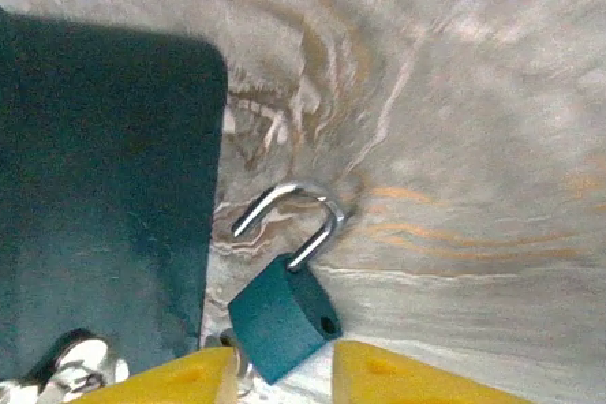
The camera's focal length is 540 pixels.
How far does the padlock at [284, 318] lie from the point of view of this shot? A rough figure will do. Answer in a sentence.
I'd estimate 126 mm.
